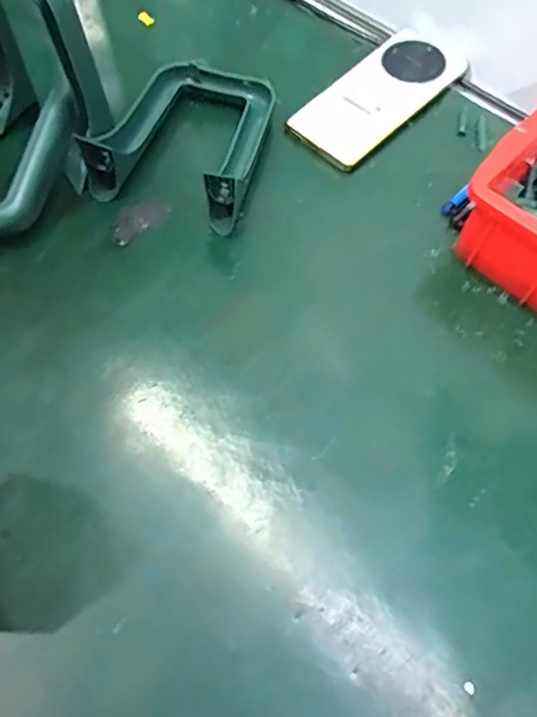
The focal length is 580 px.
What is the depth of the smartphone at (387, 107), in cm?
50.7
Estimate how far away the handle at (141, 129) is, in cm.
48.0
